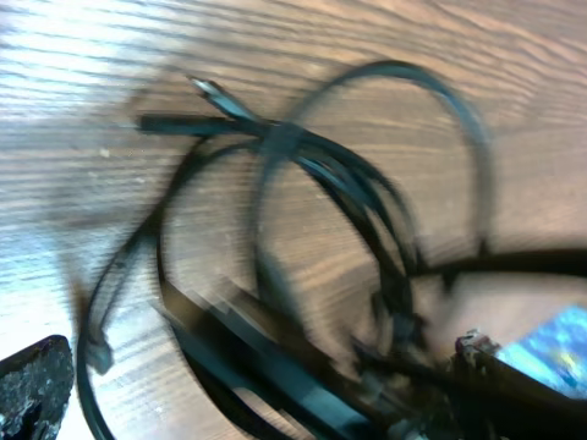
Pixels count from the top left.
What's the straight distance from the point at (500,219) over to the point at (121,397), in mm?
About 390 mm

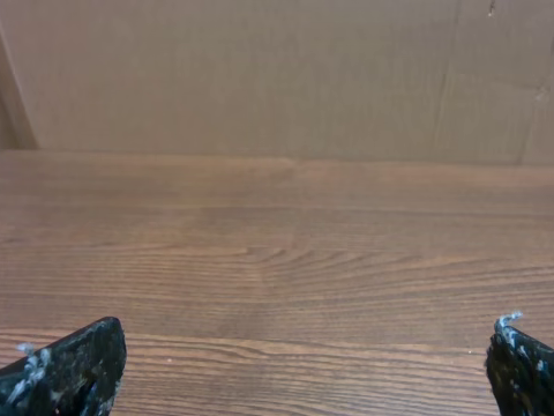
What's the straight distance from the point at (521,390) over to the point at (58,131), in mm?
About 752 mm

